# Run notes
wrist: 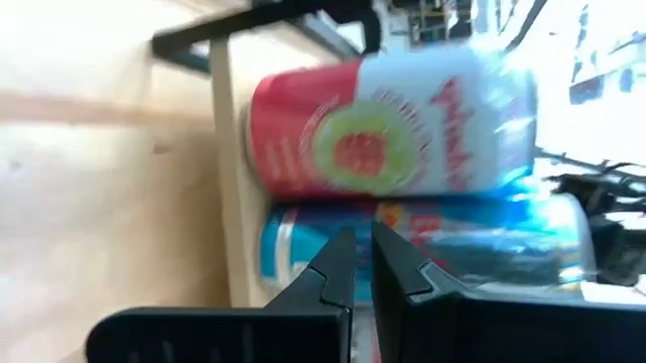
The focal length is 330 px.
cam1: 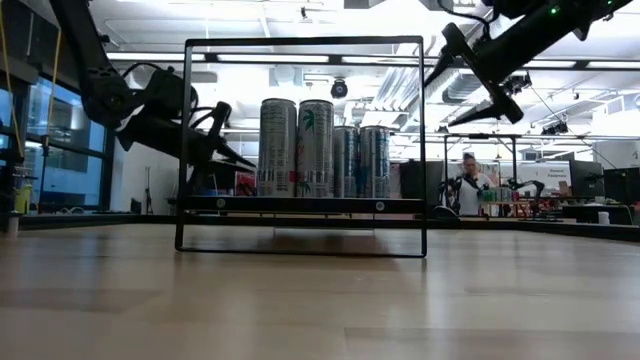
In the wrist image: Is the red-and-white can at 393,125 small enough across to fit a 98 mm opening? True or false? true
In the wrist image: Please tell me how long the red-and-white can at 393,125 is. about 115 mm
